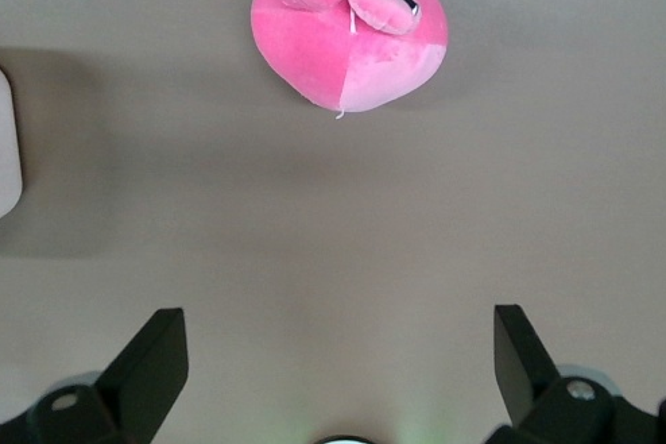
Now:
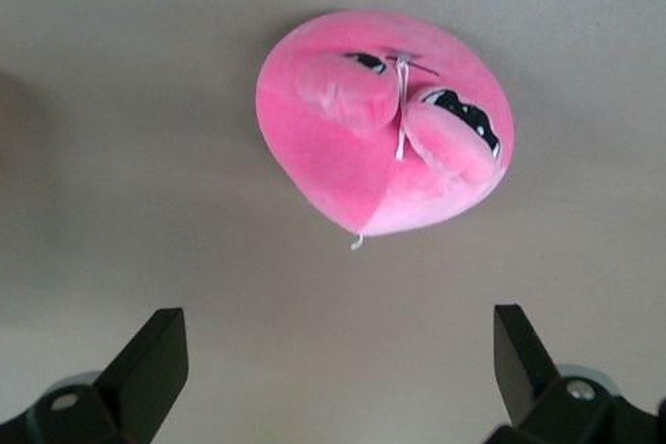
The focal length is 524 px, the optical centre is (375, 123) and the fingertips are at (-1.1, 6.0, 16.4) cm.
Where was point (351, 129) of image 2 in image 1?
[315, 15]
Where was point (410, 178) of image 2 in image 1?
[364, 45]
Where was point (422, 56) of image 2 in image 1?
out of view
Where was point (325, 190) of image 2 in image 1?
[308, 72]
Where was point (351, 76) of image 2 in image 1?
out of view
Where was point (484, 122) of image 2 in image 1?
out of view
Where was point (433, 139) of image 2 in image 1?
[366, 1]
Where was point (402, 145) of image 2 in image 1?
[353, 21]
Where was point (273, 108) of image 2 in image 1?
[263, 23]
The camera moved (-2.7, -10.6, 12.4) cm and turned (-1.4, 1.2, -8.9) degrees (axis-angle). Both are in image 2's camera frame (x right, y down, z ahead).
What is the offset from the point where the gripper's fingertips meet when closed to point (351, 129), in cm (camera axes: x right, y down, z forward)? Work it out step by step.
Same point in image 1: (315, 15)
Lens distortion: small
Without the rotation = (315, 15) rotated by (1.4, -1.2, 8.9) degrees = (322, -8)
Shift in y = -8 - 129 = -137 px
Pixels from centre = -8 - 123 = -131 px
Depth = (focal length * move down - pixels from centre * move ahead) / shift = (524 * (-10.6) - (-131) * 12.4) / (-137) = (-5554.4 - (-1624.4)) / (-137) = -3930 / (-137) = 28.7 cm
Right of the camera = (x - centre x) * depth / focal length = (351 - 375) * 28.7 / 524 = -1.3 cm
Down from the camera = (y - centre y) * depth / focal length = (129 - 123) * 28.7 / 524 = 0.3 cm
Offset = (right, down, depth) - fingertips = (-1.3, 0.3, 28.7) - (-1.1, 6.0, 16.4) = (-0.2, -5.7, 12.3) cm
Between the fingers? no
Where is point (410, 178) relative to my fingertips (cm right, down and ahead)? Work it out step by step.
Same point in image 1: (364, 45)
Lens distortion: small
Without the rotation = (364, 45) rotated by (1.4, -1.2, 8.9) degrees = (366, 30)
Shift in y = 30 - 178 = -148 px
Pixels from centre = 30 - 123 = -93 px
Depth = (focal length * move down - pixels from centre * move ahead) / shift = (524 * (-10.6) - (-93) * 12.4) / (-148) = (-5554.4 - (-1153.2)) / (-148) = -4401.2 / (-148) = 29.7 cm
Right of the camera = (x - centre x) * depth / focal length = (410 - 375) * 29.7 / 524 = 2.0 cm
Down from the camera = (y - centre y) * depth / focal length = (178 - 123) * 29.7 / 524 = 3.1 cm
Offset = (right, down, depth) - fingertips = (2.0, 3.1, 29.7) - (-1.1, 6.0, 16.4) = (3.1, -2.9, 13.3) cm
Between the fingers? no
